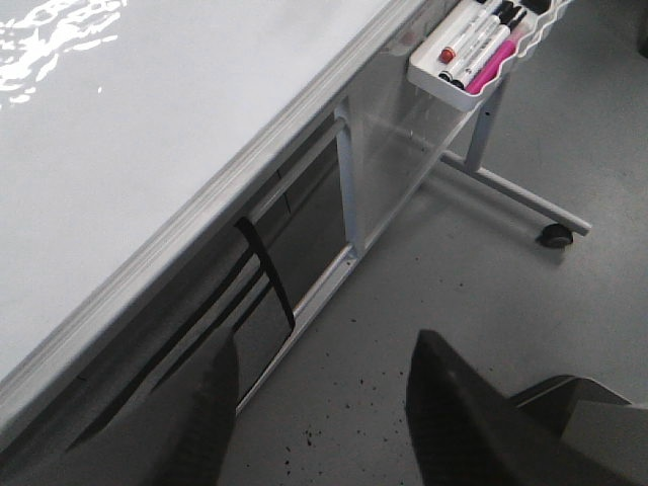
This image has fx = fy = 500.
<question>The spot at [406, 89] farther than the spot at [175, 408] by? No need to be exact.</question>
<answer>19 inches</answer>
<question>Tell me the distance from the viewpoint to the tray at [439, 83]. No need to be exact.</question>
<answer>20 inches</answer>
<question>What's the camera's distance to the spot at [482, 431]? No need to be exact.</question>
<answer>3 inches</answer>
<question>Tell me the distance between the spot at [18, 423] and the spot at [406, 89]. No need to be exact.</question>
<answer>18 inches</answer>
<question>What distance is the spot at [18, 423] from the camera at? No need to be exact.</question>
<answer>10 inches</answer>
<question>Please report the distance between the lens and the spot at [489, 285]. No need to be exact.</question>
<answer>44 inches</answer>
